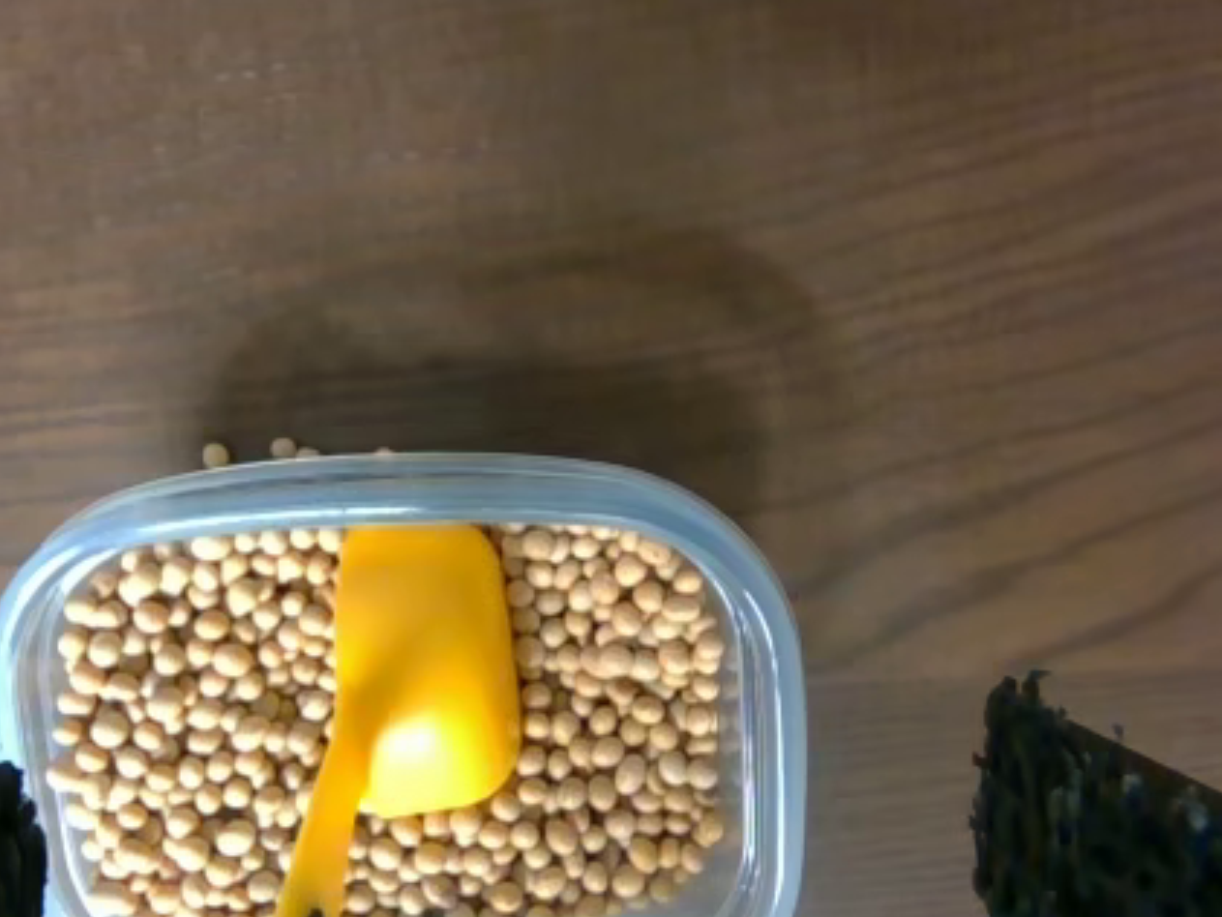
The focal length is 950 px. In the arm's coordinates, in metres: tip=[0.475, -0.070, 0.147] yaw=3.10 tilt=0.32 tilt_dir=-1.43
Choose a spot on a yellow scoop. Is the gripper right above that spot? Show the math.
Yellow scoop: at (419, 686)
Spot straight below the gripper: (503, 590)
Offset right in the picture ≈ -0.015 m
Offset up in the picture ≈ -0.015 m
Picture right, in the arm's axes = (cos(yaw), sin(yaw)) = (cos(3.10), sin(3.10)) = (-0.999, 0.042)
Picture up, in the arm's axes = (-sin(yaw), cos(yaw)) = (-0.042, -0.999)
Move = offset right · picture right + offset up · picture up = -0.015 · (-0.999, 0.042) + (-0.015) · (-0.042, -0.999) = (0.016, 0.014) m
Target = tip + move = (0.475, -0.070) + (0.016, 0.014) = (0.491, -0.056) m
Distance to move = √(0.016² + 0.014²) = 0.021 m
Lined up (within 0.02 m)? 0.021 ≥ 0.02, so no
